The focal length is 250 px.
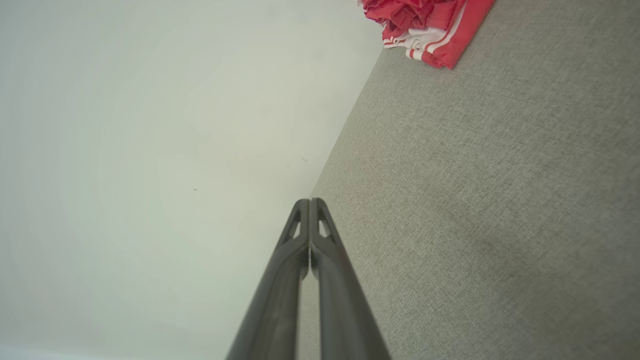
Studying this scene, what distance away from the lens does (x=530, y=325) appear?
0.116 m

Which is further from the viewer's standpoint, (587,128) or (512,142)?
(512,142)

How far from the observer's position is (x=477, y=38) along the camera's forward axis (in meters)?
0.223

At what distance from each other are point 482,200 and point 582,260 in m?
0.061

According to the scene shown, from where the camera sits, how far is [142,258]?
712mm

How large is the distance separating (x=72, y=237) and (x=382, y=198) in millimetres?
805

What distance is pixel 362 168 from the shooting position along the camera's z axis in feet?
1.152

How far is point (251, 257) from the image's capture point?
752 mm

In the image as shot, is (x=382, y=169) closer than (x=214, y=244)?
Yes

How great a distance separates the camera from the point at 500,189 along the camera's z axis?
0.155 metres

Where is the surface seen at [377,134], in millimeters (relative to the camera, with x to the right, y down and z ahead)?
(80, -63, 346)

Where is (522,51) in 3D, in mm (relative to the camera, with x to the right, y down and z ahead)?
(144, -91, 176)

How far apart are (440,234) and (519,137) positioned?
0.266ft

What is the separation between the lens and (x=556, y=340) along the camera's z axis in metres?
0.105

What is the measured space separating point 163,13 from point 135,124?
9.66 inches

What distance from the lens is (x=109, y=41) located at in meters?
0.508

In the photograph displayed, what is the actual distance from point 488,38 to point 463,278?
19.5 centimetres

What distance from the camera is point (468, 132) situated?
194 mm

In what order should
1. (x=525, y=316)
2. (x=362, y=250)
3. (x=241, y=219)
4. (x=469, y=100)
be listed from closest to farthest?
(x=525, y=316), (x=469, y=100), (x=362, y=250), (x=241, y=219)

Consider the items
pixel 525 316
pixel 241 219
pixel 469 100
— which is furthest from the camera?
pixel 241 219

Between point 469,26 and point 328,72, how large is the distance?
0.400 m

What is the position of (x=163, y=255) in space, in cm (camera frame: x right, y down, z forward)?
(-47.1, 22.8, 71.7)

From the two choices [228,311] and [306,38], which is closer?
[306,38]
